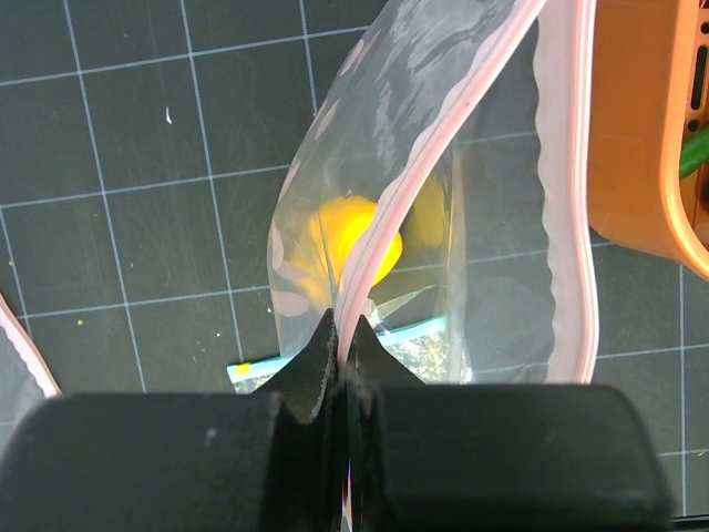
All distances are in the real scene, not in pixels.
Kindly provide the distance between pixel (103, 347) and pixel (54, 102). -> 0.232m.
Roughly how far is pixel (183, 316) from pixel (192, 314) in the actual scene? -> 0.009m.
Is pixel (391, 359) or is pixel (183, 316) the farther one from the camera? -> Pixel (183, 316).
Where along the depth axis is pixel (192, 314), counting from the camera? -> 0.415m.
